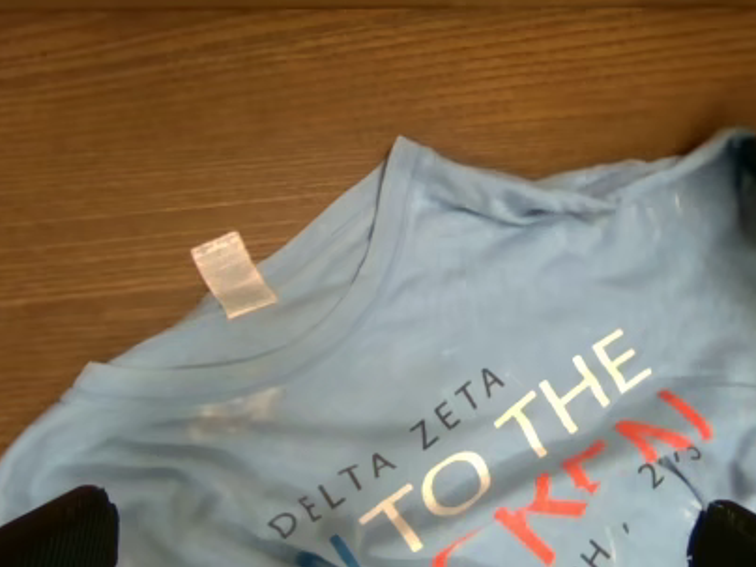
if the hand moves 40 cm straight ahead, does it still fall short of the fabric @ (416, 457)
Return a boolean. false
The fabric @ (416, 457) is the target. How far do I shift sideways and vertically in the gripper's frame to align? 0.5 cm right, 13.9 cm down
